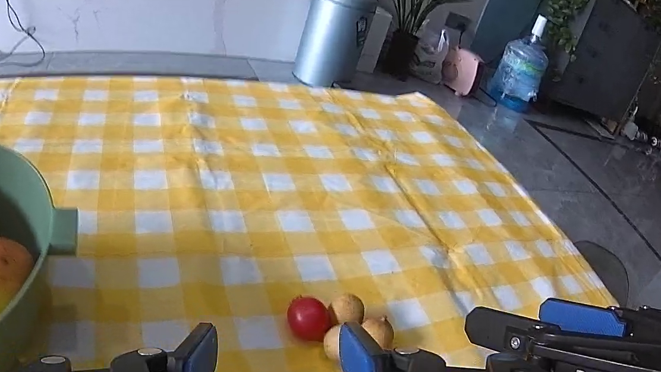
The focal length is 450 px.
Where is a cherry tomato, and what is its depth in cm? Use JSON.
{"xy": [309, 319], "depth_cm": 29.7}
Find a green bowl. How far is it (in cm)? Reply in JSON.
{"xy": [6, 196], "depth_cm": 27.0}
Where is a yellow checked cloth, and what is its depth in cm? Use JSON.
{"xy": [223, 201], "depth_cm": 39.7}
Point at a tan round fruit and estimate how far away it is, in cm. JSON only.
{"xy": [346, 308], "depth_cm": 30.5}
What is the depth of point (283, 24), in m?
1.709
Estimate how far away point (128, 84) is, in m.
0.525
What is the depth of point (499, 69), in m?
2.242
